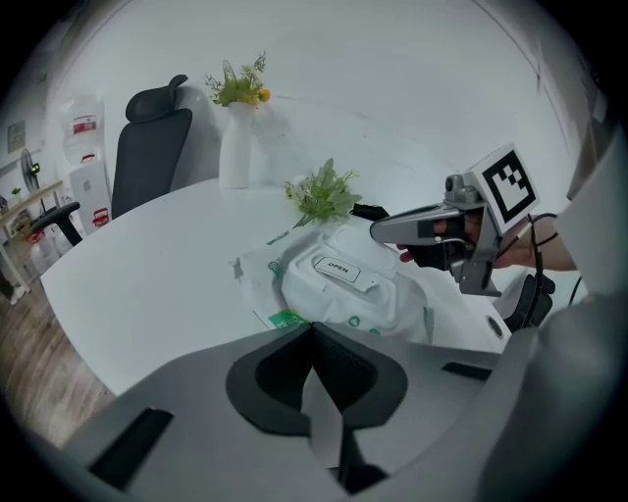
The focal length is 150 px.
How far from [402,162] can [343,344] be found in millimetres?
611

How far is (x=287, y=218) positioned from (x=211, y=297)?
22.2cm

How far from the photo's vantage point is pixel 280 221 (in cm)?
29.4

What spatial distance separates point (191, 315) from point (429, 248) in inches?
10.71

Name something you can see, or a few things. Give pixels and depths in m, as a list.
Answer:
- label printed OPEN [338,267]: 0.147 m

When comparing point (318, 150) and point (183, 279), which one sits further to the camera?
point (318, 150)

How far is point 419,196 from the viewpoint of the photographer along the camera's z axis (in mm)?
500

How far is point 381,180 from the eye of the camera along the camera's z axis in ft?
1.601

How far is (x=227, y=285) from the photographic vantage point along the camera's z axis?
0.144 meters

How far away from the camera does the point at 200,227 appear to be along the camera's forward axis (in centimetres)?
20.9

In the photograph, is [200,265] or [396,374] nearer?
[396,374]

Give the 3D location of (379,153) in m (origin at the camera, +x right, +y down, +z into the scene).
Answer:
(0.229, -0.344, 0.440)

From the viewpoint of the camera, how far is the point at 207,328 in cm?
10.3

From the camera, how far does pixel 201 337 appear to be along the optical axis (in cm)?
9.5

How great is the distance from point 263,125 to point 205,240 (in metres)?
0.474

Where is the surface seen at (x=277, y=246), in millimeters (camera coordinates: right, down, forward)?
(-37, -5, 147)

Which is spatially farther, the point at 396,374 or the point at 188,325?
the point at 188,325

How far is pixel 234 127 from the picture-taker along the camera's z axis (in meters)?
0.300
